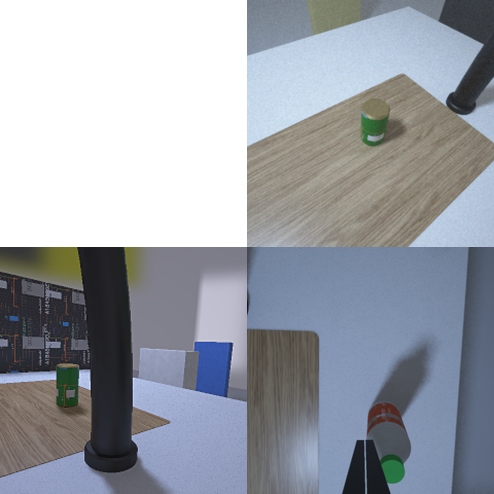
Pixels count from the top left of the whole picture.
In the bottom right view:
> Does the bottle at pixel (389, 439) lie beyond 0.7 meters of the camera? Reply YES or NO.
NO
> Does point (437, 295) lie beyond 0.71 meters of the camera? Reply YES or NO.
NO
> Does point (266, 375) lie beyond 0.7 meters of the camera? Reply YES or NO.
NO
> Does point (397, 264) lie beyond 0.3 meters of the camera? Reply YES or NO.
YES
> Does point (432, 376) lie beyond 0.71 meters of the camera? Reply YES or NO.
NO
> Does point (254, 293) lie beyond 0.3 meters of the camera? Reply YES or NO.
YES
